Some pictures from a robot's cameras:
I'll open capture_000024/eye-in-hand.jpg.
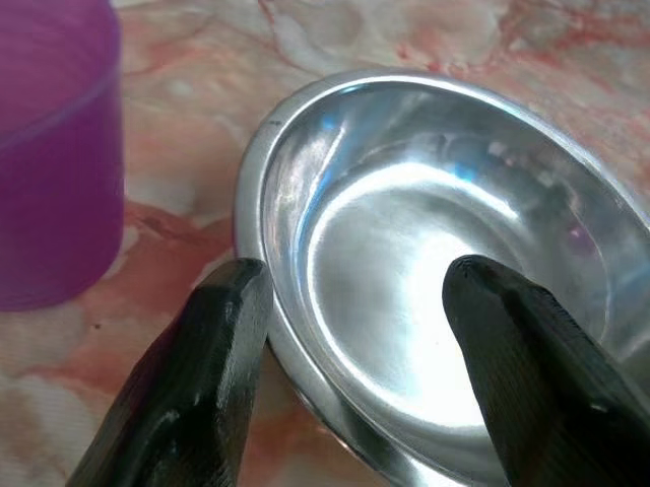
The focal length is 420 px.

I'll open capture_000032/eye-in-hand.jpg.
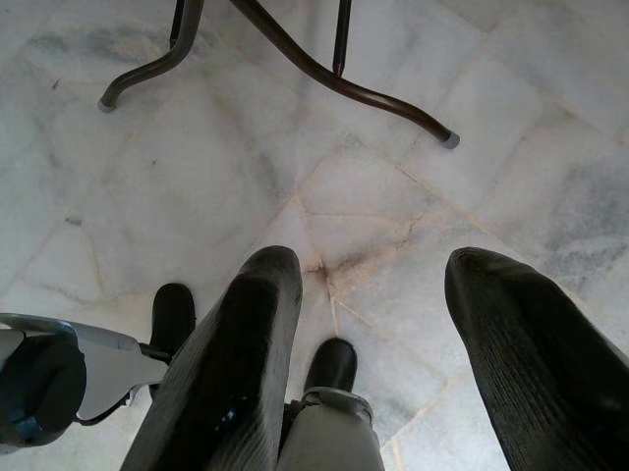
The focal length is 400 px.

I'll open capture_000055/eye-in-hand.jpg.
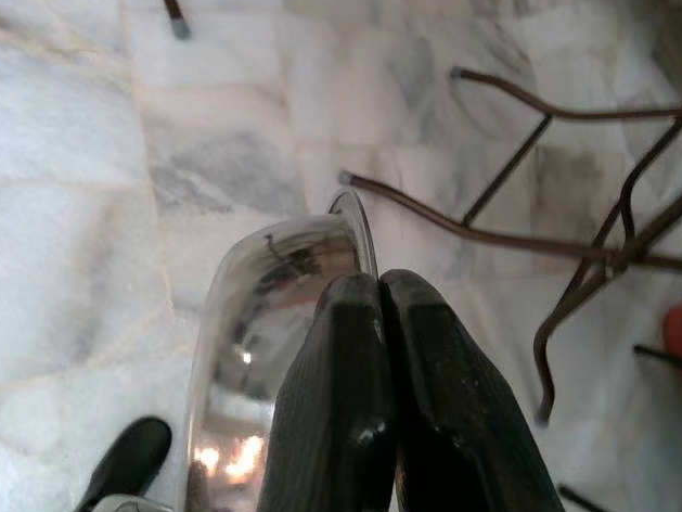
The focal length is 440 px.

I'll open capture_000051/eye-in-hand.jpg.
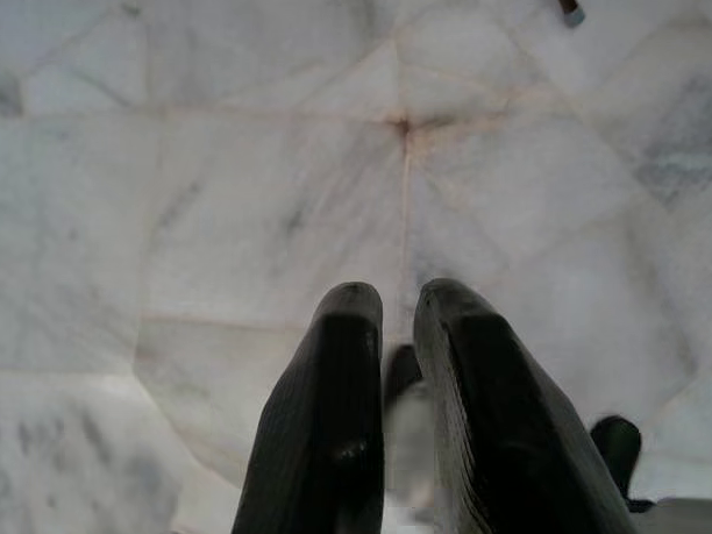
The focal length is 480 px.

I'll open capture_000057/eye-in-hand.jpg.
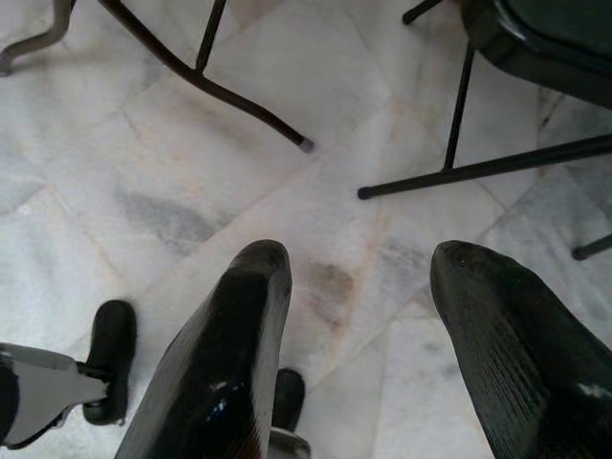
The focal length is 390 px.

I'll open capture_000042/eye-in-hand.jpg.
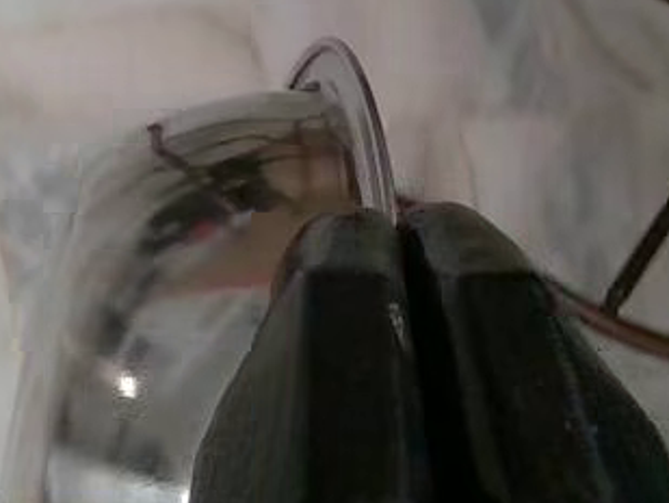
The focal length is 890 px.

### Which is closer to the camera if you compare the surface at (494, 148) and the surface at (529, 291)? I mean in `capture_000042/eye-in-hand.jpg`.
the surface at (529, 291)

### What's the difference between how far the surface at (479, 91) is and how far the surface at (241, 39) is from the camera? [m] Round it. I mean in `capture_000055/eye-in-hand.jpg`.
0.19 m

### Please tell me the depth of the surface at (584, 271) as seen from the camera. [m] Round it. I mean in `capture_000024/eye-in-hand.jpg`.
0.18 m

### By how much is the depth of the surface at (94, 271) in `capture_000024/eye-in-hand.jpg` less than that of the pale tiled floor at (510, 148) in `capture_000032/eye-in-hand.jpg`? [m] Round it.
0.53 m

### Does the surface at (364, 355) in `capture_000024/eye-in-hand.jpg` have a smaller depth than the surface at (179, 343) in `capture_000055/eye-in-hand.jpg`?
yes

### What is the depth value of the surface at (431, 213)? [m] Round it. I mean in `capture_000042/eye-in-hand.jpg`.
0.09 m

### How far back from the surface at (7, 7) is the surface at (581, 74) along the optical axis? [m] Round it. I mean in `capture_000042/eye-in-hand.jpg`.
0.26 m

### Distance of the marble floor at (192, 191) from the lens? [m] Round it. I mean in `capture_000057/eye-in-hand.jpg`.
0.71 m

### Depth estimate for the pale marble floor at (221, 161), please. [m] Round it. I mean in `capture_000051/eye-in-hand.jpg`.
0.71 m

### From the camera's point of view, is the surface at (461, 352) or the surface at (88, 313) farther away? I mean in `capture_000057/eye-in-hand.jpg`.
the surface at (88, 313)

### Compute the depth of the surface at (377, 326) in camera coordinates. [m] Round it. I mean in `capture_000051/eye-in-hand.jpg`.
0.08 m

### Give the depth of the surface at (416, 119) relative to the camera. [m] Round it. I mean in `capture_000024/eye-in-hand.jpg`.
0.19 m

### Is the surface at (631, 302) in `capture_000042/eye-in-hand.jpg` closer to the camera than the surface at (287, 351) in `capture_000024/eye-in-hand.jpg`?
no

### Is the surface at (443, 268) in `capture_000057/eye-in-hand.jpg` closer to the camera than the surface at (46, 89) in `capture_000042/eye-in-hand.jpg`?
yes

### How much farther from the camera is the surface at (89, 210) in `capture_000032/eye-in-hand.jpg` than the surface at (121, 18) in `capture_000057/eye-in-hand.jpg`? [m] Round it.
0.22 m

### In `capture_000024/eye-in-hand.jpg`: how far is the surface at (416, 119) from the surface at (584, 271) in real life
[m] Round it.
0.10 m

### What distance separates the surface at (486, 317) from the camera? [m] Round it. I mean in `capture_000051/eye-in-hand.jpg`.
0.08 m

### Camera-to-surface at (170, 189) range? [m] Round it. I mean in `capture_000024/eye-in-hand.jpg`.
0.16 m

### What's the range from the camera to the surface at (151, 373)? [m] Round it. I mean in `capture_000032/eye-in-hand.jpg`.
0.47 m

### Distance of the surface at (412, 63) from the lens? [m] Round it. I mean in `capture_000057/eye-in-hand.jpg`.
0.80 m

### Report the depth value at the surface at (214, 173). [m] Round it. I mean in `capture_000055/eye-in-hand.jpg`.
0.72 m

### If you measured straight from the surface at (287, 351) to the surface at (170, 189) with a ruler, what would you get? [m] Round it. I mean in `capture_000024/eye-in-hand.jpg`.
0.09 m

